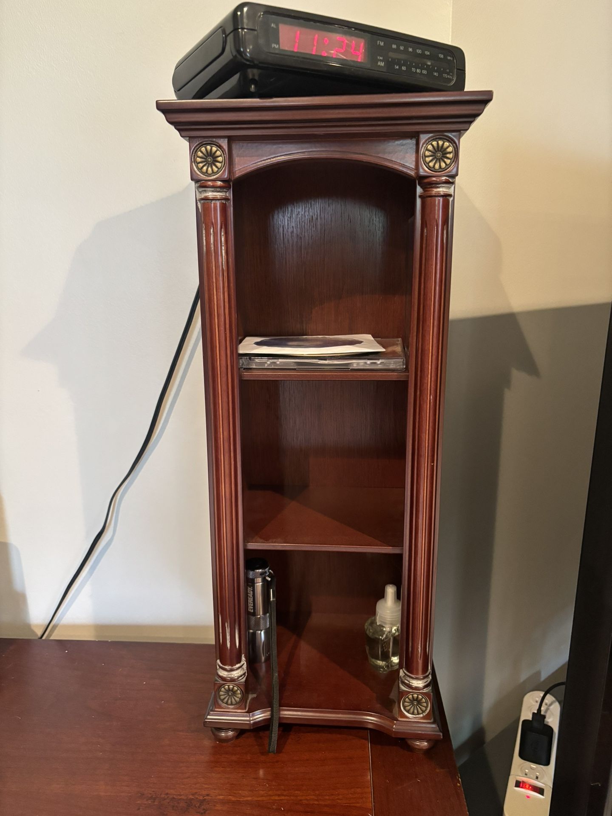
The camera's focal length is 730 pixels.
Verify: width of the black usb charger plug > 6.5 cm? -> No.
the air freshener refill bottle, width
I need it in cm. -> 3.1
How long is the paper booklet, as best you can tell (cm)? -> 11.9
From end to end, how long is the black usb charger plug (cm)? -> 7.8
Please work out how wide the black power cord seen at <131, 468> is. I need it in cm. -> 0.5
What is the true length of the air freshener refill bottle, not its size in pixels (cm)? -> 8.1
